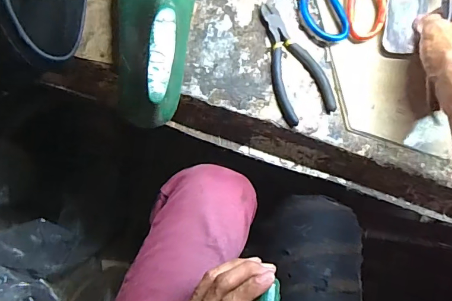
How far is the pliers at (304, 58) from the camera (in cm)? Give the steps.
Edge pixels: (262, 4), (334, 112)
True size parallel to the image plane ≈ 15.9 cm
Size in the image = sqrt((334 - 262)^2 + (112 - 4)^2) = 130 px
Focal length ≈ 390 px
Distance from the camera = focal length * true size / size in the image = 390 * 15.9 / 130 = 47.7 cm
